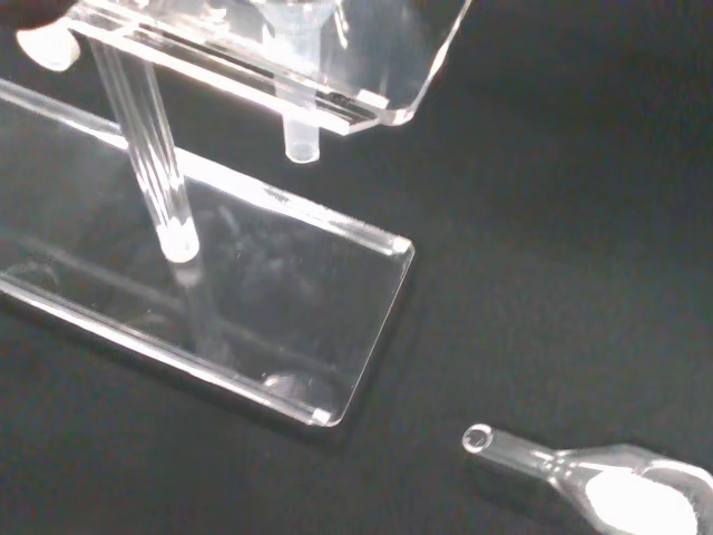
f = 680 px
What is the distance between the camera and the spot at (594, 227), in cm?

34.3

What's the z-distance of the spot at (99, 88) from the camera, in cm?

35.6

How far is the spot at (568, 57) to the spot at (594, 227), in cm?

11.4

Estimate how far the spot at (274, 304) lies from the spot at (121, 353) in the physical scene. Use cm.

6.8

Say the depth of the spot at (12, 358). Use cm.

28.8

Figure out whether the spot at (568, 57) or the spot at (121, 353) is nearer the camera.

spot at (121, 353)

